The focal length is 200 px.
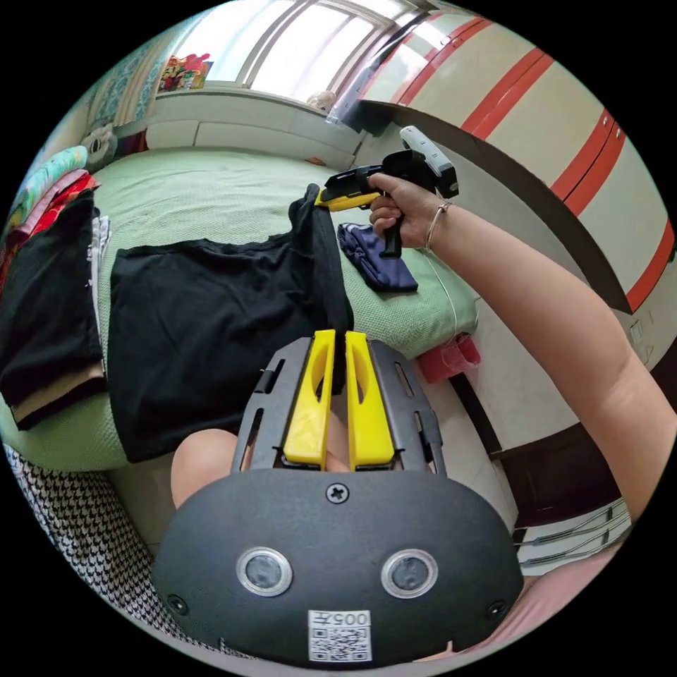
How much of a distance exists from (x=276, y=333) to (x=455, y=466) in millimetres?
1573

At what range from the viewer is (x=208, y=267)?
408 millimetres

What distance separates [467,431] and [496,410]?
302 millimetres

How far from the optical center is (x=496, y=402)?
1289 mm

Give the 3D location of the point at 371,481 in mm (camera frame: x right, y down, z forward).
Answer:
(9, 41, 50)

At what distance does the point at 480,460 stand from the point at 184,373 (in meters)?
2.069

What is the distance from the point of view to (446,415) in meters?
1.372

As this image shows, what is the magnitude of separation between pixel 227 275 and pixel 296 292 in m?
0.182

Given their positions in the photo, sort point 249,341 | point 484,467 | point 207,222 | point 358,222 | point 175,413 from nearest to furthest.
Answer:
point 175,413, point 249,341, point 207,222, point 358,222, point 484,467

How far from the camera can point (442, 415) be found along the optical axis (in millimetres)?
1349

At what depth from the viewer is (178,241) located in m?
0.392

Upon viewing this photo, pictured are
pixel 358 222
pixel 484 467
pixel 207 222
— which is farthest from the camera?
pixel 484 467

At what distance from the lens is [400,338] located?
61.3 cm

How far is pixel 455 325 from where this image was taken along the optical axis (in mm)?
851

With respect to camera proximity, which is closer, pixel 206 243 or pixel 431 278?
pixel 206 243

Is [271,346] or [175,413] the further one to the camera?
[271,346]

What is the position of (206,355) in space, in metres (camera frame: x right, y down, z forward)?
(-0.258, 0.025, 0.323)

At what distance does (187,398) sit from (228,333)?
151 mm

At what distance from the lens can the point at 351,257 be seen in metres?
0.646

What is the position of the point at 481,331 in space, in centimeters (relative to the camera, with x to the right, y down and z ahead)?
(105.1, -8.0, 128.7)

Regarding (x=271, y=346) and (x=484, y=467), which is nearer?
(x=271, y=346)

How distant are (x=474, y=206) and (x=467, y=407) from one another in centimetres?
164.5

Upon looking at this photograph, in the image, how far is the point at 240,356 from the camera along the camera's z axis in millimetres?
357
